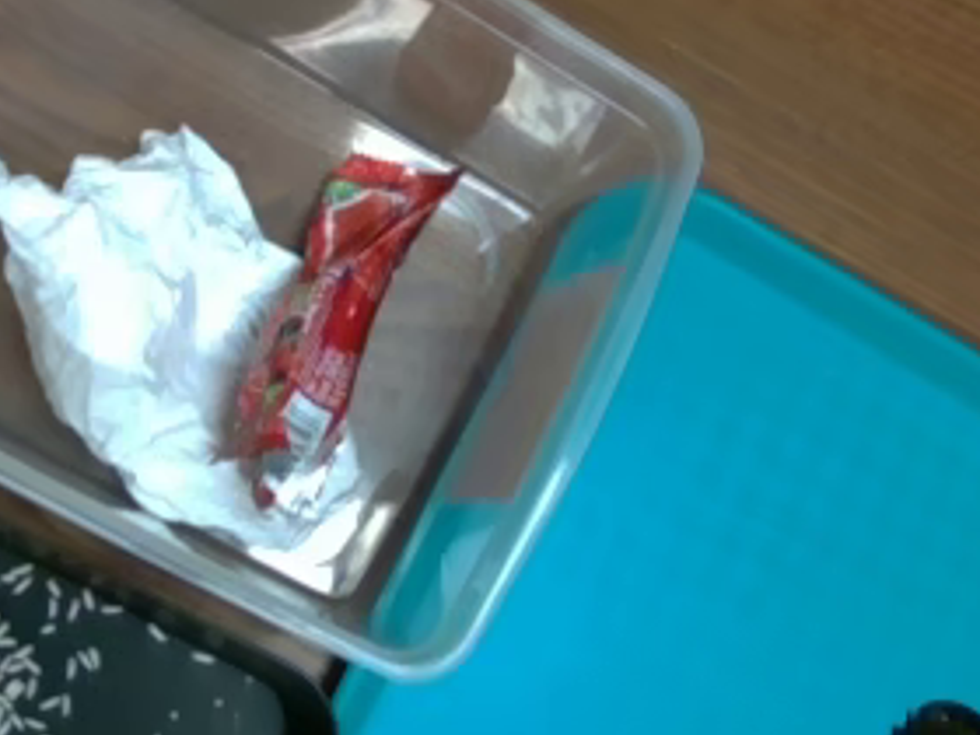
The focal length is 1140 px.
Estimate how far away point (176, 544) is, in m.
0.32
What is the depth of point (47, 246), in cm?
34.0
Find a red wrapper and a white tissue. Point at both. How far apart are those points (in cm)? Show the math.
Red wrapper: pixel (383, 197), depth ≈ 39.3 cm
White tissue: pixel (148, 274), depth ≈ 34.6 cm
Offset in the image plane ≈ 7.8 cm
Depth offset = 39.3 − 34.6 = 4.7 cm
Straight-line distance = √(offset in the image plane² + depth offset²) = √(7.8² + 4.7²) = 9.1 cm
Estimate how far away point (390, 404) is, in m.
0.40
